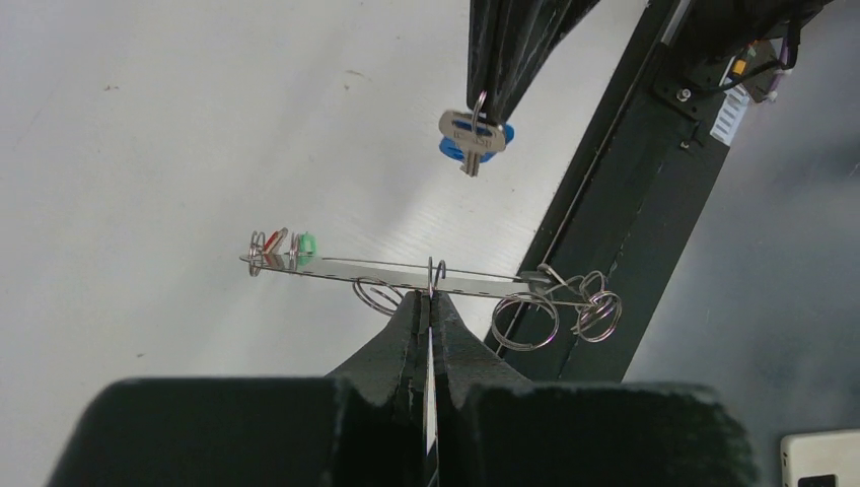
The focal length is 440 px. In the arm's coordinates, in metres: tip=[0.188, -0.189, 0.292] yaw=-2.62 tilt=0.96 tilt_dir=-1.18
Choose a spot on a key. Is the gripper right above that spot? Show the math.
Key: pixel (479, 139)
Spot straight below the gripper: (384, 286)
Offset right in the picture ≈ 0.016 m
Offset up in the picture ≈ 0.056 m
Picture right, in the arm's axes = (cos(yaw), sin(yaw)) = (cos(-2.62), sin(-2.62)) = (-0.867, -0.498)
Picture up, in the arm's axes = (-sin(yaw), cos(yaw)) = (0.498, -0.867)
Move = offset right × picture right + offset up × picture up = 0.016 × (-0.867, -0.498) + 0.056 × (0.498, -0.867) = (0.014, -0.057) m
Target = tip + move = (0.188, -0.189) + (0.014, -0.057) = (0.202, -0.246) m
Distance to move = √(0.014² + (-0.057)²) = 0.059 m
Lined up (within 0.02 m)? 0.059 ≥ 0.02, so no
